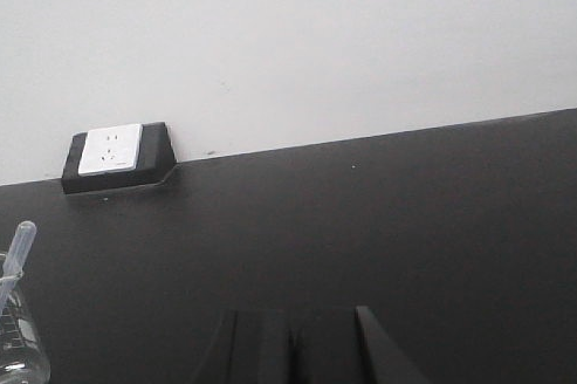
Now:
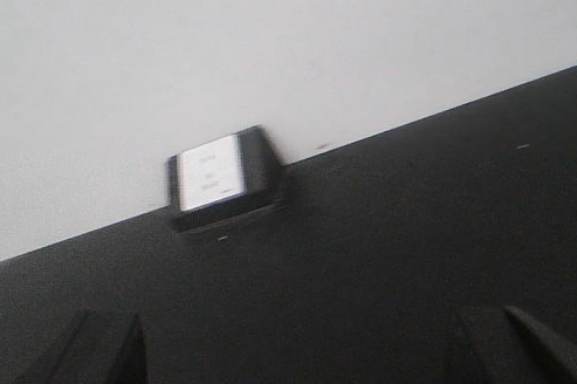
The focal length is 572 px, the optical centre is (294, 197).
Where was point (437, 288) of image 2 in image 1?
[267, 231]
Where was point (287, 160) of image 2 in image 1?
[178, 159]
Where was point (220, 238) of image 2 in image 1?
[106, 198]
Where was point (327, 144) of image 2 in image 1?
[216, 152]
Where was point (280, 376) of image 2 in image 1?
[133, 271]
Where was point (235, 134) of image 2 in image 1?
[142, 124]
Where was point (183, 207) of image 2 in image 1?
[79, 171]
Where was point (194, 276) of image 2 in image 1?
[76, 218]
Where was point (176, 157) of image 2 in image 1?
[84, 132]
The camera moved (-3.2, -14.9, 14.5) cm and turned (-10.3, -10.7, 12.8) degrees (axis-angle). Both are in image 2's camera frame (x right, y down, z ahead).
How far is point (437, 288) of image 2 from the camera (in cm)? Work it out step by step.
Same point in image 1: (267, 231)
Lens distortion: small
Without the rotation = (267, 231) rotated by (10.3, 10.7, -12.8) degrees = (371, 121)
Parallax in y = 121 − 288 = -167 px
Pixels from centre = 121 − 197 = -76 px
Depth = (focal length × move down − pixels from centre × move ahead) ÷ parallax = (572 × (-14.9) − (-76) × 14.5) ÷ (-167) = (-8522.8 − (-1102)) ÷ (-167) = -7420.8 ÷ (-167) = 44.4 cm
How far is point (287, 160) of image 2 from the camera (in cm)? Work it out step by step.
Same point in image 1: (178, 159)
Lens distortion: small
Without the rotation = (178, 159) rotated by (10.3, 10.7, -12.8) degrees = (267, 71)
Parallax in y = 71 − 160 = -89 px
Pixels from centre = 71 − 197 = -126 px
Depth = (focal length × move down − pixels from centre × move ahead) ÷ parallax = (572 × (-14.9) − (-126) × 14.5) ÷ (-89) = (-8522.8 − (-1827)) ÷ (-89) = -6695.8 ÷ (-89) = 75.2 cm
